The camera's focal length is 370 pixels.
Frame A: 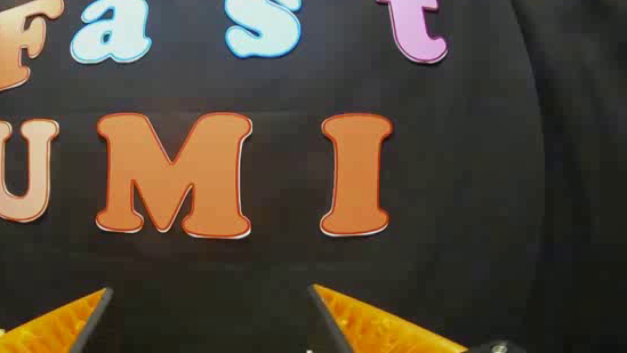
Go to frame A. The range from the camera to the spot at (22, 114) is 75.9 centimetres.
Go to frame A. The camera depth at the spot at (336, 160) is 80.3 centimetres.
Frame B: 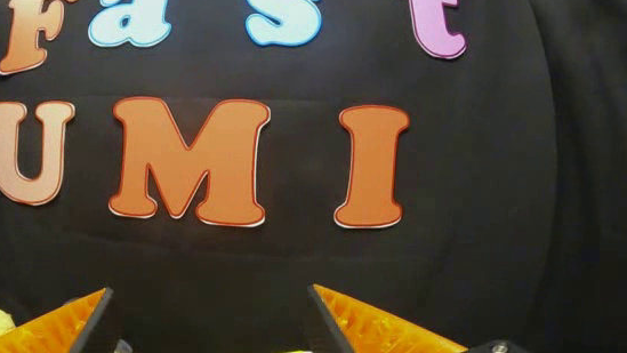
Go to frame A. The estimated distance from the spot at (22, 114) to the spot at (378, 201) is 93.6 centimetres.
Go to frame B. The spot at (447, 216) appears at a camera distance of 81.6 centimetres.
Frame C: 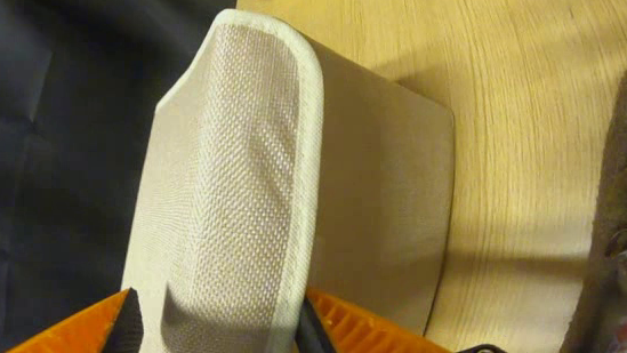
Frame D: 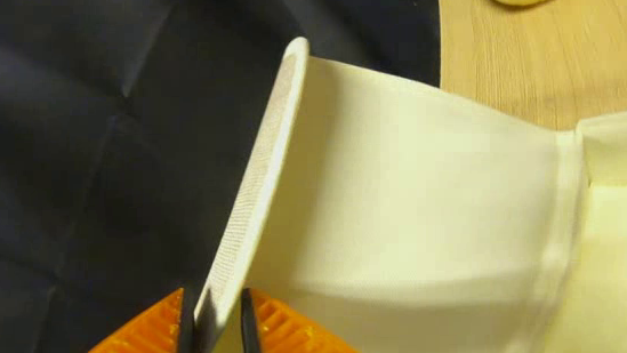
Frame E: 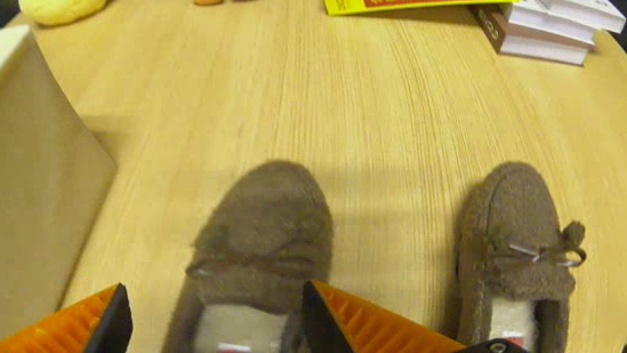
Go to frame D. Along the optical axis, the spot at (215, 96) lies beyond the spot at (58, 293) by 16.5 centimetres.
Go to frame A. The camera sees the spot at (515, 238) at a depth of 83.4 centimetres.
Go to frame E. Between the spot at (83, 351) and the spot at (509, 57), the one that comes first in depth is the spot at (83, 351).
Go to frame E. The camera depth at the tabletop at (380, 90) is 37.3 centimetres.
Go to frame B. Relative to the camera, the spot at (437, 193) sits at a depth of 81.4 centimetres.
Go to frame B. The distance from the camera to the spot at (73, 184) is 77.0 centimetres.
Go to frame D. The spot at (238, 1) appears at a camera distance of 68.4 centimetres.
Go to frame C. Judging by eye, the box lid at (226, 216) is 12.2 centimetres from the camera.
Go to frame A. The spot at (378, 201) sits 81.0 centimetres from the camera.
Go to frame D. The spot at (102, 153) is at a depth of 50.3 centimetres.
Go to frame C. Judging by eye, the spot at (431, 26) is 30.4 centimetres from the camera.
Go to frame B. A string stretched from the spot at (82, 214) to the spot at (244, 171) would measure 41.8 centimetres.
